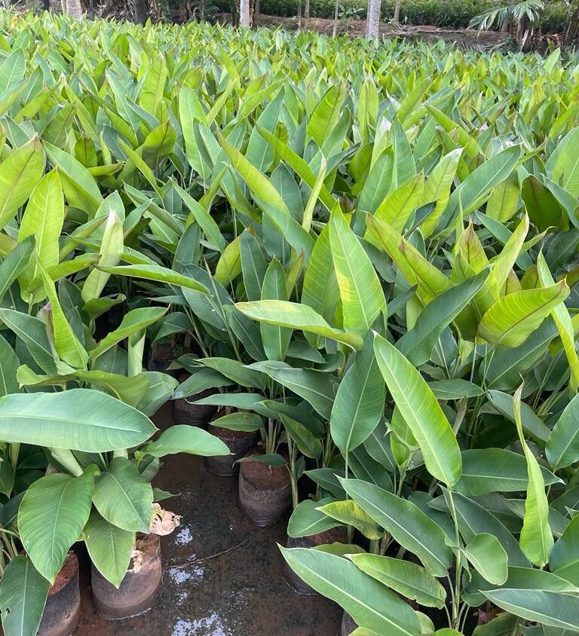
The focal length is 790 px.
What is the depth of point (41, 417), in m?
1.440
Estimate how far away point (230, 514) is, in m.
2.065
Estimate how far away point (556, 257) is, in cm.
194.7
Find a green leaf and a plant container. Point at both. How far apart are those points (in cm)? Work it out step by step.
Green leaf: pixel (533, 504), depth: about 138.8 cm
Plant container: pixel (131, 585), depth: about 175.1 cm
Offset in the image plane: about 81.7 cm
Depth offset = 175.1 - 138.8 = 36.3 cm
Distance = sqrt(offset in the image plane^2 + depth offset^2) = sqrt(81.7^2 + 36.3^2) = 89.4 cm
